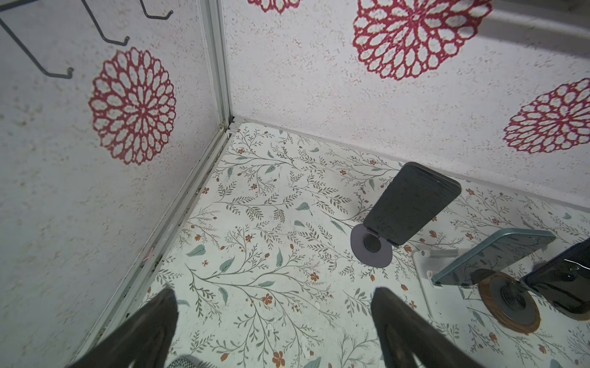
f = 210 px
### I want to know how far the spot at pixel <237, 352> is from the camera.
Roughly 30.4cm

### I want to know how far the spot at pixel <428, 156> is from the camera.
Roughly 55.6cm

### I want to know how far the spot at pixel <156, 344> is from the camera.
Roughly 7.8cm

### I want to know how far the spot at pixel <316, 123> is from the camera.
Roughly 57.3cm

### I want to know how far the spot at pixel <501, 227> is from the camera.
Roughly 45.5cm

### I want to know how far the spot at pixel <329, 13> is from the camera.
Roughly 39.0cm

